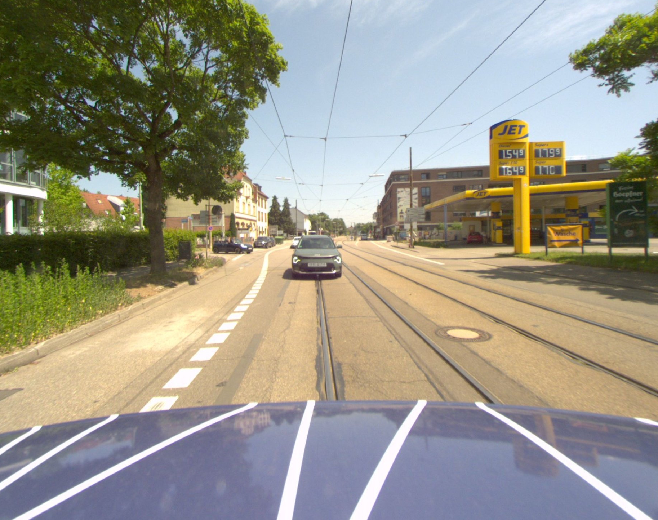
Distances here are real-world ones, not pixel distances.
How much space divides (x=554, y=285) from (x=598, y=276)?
9.69ft

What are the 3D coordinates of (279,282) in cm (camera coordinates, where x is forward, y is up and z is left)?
(1167, -78, 179)

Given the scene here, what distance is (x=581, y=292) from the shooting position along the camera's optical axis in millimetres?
9394

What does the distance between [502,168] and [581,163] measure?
242ft

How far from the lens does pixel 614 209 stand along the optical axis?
1347 cm

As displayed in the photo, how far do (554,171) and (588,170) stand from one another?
72.6 m

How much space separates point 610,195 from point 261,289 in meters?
14.0

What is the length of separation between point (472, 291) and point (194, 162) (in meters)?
11.2

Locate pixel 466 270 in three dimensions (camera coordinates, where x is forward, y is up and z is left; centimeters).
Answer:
(1510, -40, -607)

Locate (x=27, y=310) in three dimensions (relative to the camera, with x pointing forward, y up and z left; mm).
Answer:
(4908, -775, 4691)

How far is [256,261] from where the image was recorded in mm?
20831

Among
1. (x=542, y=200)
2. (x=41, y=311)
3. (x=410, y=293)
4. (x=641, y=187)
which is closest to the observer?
(x=41, y=311)

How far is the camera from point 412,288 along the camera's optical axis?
1014 centimetres

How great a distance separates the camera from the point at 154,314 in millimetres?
7473

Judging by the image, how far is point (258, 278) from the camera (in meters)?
13.0

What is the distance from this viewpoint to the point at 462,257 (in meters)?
22.4

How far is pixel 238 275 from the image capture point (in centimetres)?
1409

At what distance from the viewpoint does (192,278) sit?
482 inches

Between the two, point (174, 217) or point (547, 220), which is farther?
point (174, 217)

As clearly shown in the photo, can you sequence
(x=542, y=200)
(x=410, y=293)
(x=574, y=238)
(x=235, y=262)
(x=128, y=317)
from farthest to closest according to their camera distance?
(x=542, y=200), (x=235, y=262), (x=574, y=238), (x=410, y=293), (x=128, y=317)

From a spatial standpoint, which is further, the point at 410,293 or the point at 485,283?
the point at 485,283

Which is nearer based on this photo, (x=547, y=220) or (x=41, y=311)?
(x=41, y=311)

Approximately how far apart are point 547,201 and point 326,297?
41559 mm
